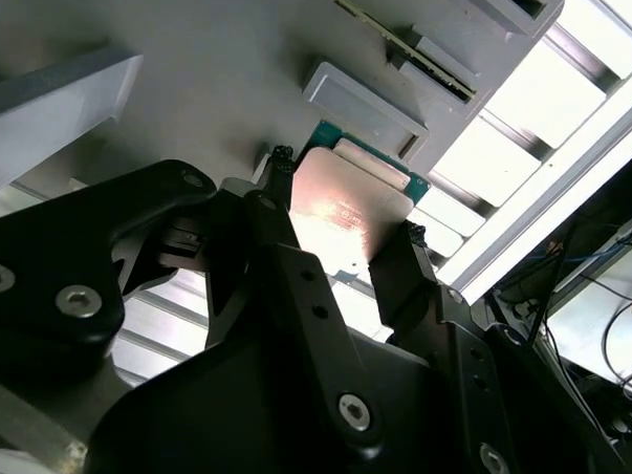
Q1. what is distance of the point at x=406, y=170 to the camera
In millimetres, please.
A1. 141 mm.

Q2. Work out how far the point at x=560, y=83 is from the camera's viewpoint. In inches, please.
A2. 7.6 in.

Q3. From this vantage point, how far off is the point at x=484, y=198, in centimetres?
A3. 22.4 cm.

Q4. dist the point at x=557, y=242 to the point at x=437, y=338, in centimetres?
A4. 130.8 cm.

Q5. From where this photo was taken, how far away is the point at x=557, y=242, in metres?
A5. 1.219 m.

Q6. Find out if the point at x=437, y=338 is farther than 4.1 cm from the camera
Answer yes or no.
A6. Yes.

